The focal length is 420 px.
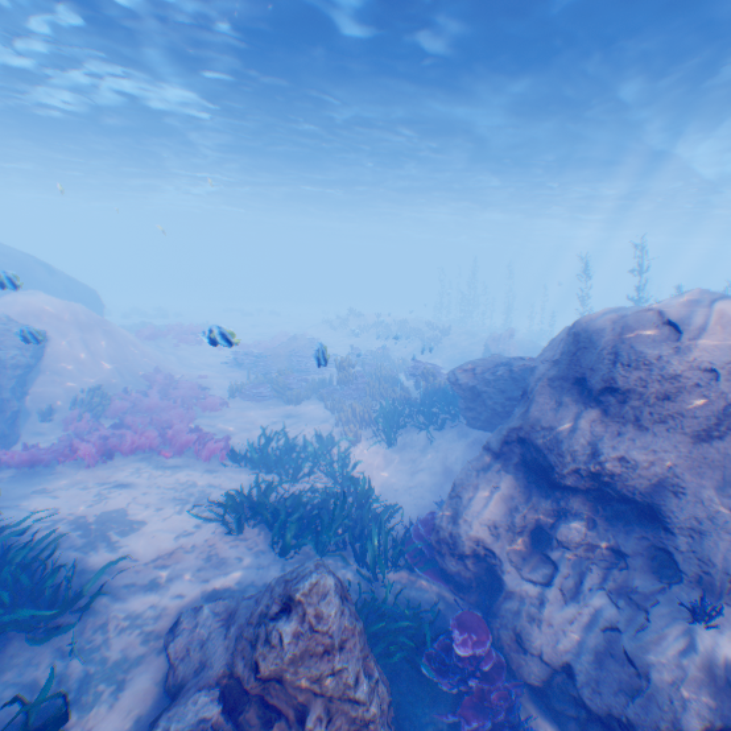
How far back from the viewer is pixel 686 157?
21.5 meters

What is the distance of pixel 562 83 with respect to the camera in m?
14.5

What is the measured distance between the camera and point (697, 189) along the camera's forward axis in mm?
28005

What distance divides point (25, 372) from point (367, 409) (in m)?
12.0

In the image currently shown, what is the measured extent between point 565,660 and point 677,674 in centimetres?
160

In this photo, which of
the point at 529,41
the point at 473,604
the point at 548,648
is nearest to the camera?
the point at 548,648

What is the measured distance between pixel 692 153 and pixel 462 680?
2626cm

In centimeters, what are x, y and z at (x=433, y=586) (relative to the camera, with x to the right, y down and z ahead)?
(137, 440, 848)

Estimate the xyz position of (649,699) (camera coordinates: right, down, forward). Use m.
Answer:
(3.40, 3.99, 5.02)

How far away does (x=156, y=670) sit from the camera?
5.95 meters

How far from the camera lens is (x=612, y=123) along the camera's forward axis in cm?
1770

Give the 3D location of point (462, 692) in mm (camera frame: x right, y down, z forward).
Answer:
(1492, 4979, 6517)

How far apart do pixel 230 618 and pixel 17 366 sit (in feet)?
42.9

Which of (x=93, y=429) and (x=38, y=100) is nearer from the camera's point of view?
(x=93, y=429)

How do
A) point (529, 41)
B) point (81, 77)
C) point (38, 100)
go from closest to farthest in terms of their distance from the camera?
point (529, 41) < point (81, 77) < point (38, 100)

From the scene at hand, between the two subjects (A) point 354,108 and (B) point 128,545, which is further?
(A) point 354,108

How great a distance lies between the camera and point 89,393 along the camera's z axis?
53.9 ft

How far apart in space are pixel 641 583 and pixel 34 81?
25.9m

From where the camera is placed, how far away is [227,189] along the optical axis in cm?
3971

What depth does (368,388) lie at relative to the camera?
17.7 meters

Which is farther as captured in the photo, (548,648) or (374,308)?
(374,308)

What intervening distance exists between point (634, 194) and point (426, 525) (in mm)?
33246

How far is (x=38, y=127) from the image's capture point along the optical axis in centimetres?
2412
